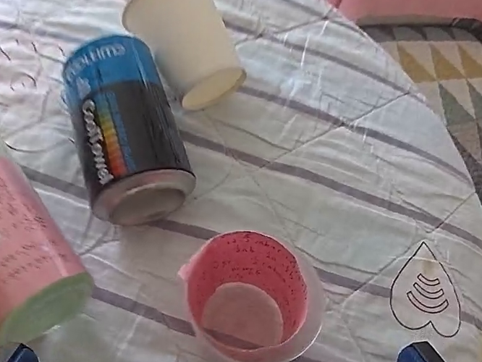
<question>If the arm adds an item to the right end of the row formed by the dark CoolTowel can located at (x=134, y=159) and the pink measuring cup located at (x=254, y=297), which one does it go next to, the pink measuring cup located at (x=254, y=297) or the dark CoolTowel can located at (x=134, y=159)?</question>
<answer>the pink measuring cup</answer>
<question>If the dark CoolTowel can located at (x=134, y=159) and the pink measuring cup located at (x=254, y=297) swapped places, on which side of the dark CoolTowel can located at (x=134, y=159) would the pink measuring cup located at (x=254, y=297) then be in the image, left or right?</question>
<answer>left</answer>
